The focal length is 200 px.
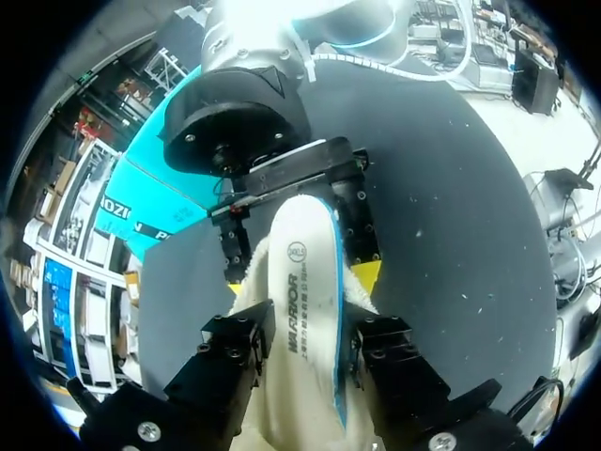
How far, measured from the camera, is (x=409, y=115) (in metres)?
0.181

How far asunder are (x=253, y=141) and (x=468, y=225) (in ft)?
0.550

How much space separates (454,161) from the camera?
0.142 m

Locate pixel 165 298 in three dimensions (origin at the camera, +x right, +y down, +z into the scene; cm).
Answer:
(-22.8, 10.8, 24.9)

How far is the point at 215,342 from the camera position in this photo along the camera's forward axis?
6.9cm

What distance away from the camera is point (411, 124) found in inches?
6.92

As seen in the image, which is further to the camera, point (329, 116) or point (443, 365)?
point (329, 116)

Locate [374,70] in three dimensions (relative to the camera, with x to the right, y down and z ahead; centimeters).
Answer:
(11.6, -27.6, 24.2)

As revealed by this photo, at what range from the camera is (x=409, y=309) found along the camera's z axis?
0.401ft

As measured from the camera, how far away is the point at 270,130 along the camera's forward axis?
94mm

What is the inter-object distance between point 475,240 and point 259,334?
0.539 feet

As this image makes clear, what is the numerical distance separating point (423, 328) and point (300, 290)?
96mm

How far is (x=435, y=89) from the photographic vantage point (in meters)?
0.179

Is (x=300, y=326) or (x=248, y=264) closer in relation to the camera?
(x=300, y=326)

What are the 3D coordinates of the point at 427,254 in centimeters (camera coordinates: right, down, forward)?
(9.2, 1.7, 13.0)

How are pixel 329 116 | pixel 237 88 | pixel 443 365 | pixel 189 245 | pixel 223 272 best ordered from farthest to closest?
pixel 189 245 > pixel 329 116 > pixel 223 272 > pixel 443 365 > pixel 237 88

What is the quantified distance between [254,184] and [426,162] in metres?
0.155

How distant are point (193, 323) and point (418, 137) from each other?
341mm

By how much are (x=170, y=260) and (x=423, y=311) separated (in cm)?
35.1

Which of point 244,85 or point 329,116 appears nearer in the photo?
point 244,85

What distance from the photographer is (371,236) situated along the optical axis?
0.383 ft

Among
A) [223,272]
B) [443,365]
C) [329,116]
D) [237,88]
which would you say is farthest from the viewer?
[329,116]

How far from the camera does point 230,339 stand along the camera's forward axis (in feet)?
0.232
